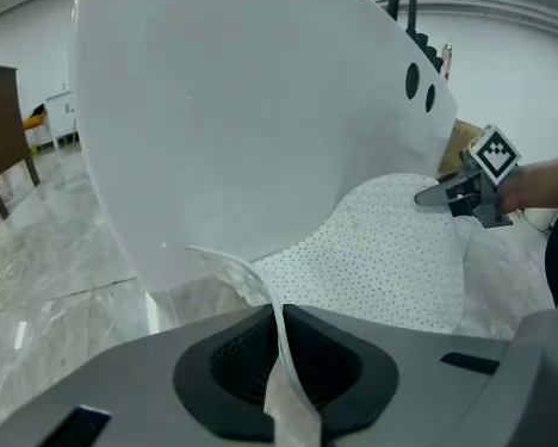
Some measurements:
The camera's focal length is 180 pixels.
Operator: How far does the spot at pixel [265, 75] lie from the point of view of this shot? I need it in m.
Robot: around 0.199 metres
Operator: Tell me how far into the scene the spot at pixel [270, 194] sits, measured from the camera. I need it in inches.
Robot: around 12.6 inches
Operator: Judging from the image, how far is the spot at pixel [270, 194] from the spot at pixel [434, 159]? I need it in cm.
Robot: around 97.3 centimetres
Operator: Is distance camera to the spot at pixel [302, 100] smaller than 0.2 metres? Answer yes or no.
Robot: no
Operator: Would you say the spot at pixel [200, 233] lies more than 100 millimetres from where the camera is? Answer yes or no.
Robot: yes
